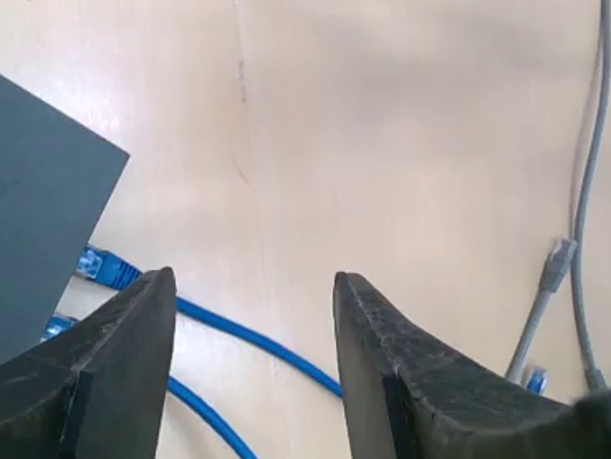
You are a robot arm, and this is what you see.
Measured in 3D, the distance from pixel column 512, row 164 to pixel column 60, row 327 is 32.9 cm.
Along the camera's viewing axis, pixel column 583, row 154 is 51.5 cm out.
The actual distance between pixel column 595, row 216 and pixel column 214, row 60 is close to 36.2 cm.
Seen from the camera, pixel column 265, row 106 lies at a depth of 31.7 cm.
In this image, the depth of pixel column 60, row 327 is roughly 23.6 cm.
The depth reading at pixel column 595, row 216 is 52.5 cm.
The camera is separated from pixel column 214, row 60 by 29.8 cm.
